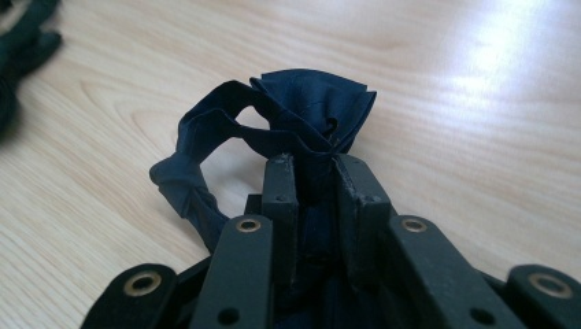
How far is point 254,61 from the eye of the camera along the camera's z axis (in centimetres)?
18.4

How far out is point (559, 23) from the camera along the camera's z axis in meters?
0.19

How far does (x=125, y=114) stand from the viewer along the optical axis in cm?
16.3

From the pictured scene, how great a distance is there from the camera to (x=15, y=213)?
132mm

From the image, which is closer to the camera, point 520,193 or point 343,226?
point 343,226

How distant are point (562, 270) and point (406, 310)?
9.1cm

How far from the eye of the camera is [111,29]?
20.8 centimetres

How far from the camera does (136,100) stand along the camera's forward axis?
0.552ft

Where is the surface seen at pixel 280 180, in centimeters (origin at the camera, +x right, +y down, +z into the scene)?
(-0.3, 0.4, 8.7)

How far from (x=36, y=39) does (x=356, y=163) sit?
223 millimetres

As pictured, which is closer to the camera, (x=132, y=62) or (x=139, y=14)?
(x=132, y=62)

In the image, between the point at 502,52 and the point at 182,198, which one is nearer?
the point at 182,198

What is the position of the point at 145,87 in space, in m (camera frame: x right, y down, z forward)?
(-0.084, -0.046, 0.175)

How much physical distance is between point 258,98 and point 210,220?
0.05m

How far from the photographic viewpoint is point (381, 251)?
3.08 inches

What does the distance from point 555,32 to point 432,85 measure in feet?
0.33

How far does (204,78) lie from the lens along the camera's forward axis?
17.6 cm
